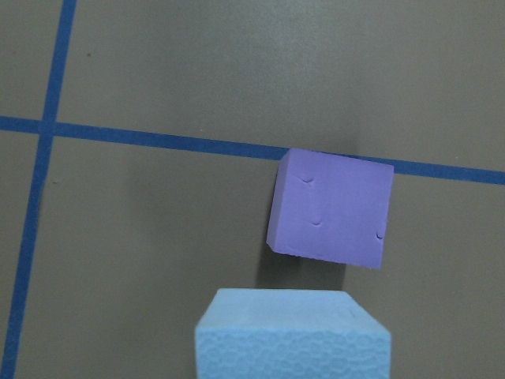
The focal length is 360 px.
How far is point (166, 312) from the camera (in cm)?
25.5
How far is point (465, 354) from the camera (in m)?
0.263
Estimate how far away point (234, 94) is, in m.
0.267
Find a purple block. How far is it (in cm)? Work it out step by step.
Location: (328, 216)
Edges: (322, 259), (339, 156)
Span in the image = sqrt((339 - 322)**2 + (259 - 156)**2) = 104 px
Physical span ~ 5.9 cm
Depth = focal length * physical span / span in the image = 360 * 5.9 / 104 = 20.4 cm
